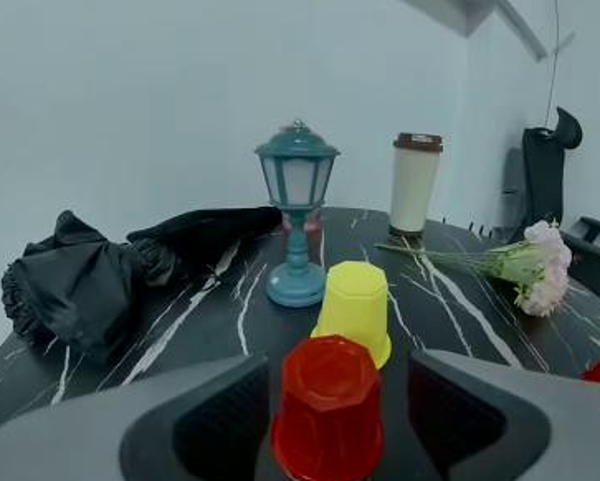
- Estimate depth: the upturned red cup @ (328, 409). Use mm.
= 105
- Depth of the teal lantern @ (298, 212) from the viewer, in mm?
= 246
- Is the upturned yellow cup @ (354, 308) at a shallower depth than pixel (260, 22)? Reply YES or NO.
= YES.
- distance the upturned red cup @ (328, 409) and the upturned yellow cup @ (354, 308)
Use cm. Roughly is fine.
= 8
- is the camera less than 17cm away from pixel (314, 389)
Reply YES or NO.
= YES.
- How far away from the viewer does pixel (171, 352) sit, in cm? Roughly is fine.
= 21
